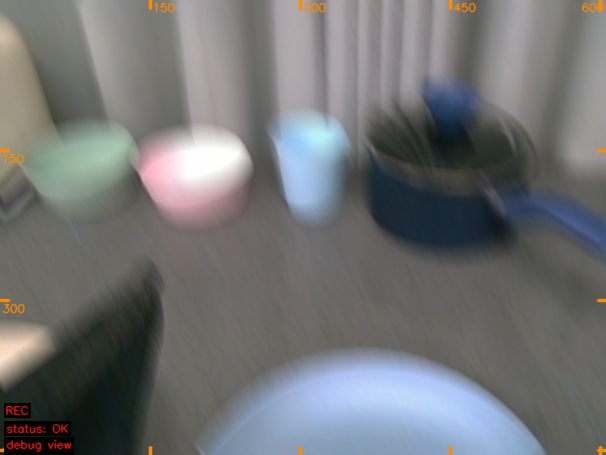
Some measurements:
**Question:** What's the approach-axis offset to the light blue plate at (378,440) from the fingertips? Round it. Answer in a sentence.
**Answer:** The fingertips would draw level with the light blue plate at (378,440) after a forward move of 6 inches.

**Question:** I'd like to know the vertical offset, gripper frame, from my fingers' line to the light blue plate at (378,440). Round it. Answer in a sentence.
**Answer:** On the wrist cam picture, the light blue plate at (378,440) is away from where the fingers aim, vertically, by 11 inches down.

